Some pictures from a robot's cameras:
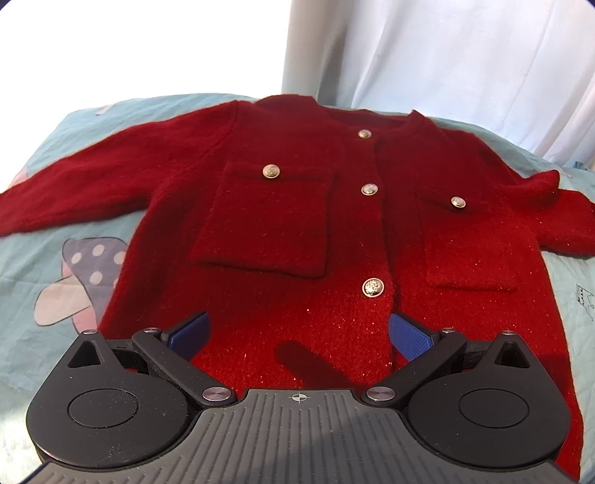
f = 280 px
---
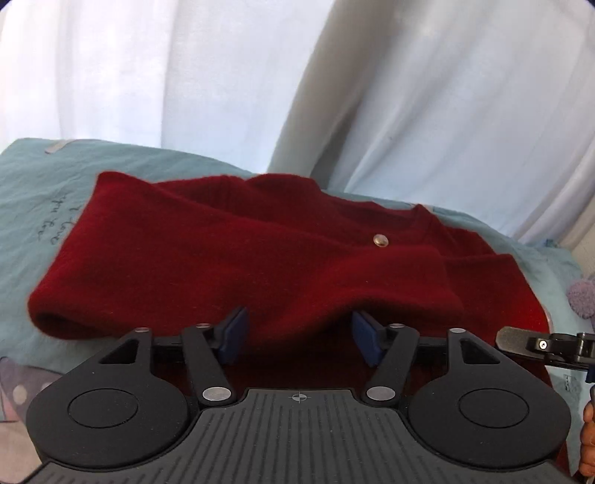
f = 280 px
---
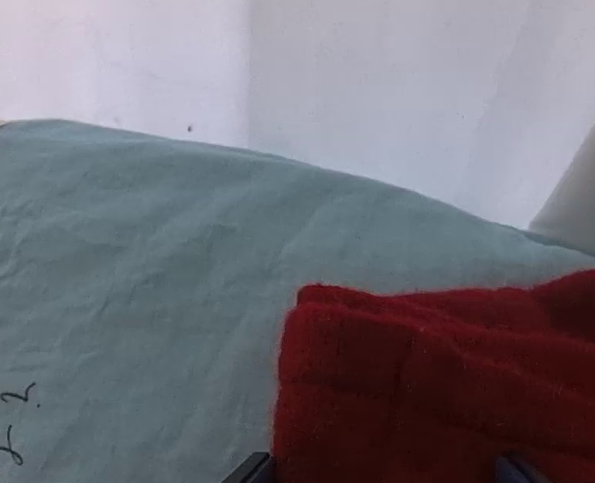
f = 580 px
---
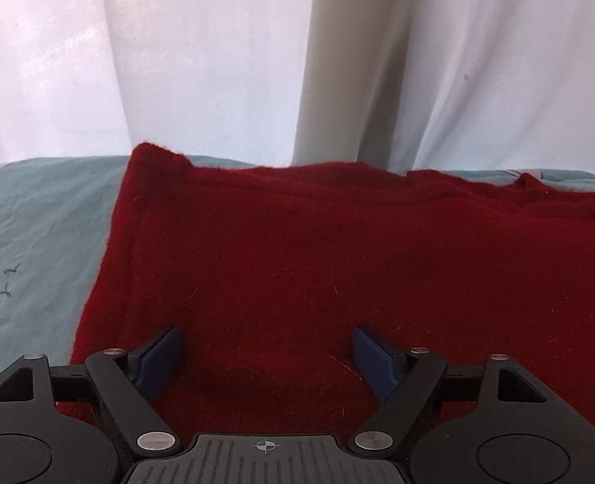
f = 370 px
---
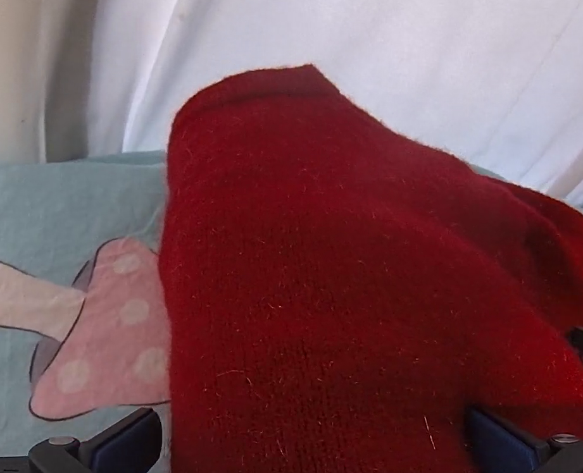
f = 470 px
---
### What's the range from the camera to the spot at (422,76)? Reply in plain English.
The camera sees the spot at (422,76) at a depth of 403 mm.

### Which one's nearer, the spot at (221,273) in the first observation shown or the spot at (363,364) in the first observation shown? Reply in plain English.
Between the spot at (221,273) in the first observation shown and the spot at (363,364) in the first observation shown, the one that comes first in depth is the spot at (363,364) in the first observation shown.

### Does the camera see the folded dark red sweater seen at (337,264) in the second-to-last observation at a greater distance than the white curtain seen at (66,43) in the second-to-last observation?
No

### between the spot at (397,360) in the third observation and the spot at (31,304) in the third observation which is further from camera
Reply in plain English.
Between the spot at (31,304) in the third observation and the spot at (397,360) in the third observation, the one that lies farther from the camera is the spot at (31,304) in the third observation.

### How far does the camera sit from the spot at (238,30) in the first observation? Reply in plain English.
The camera is separated from the spot at (238,30) in the first observation by 334 mm.

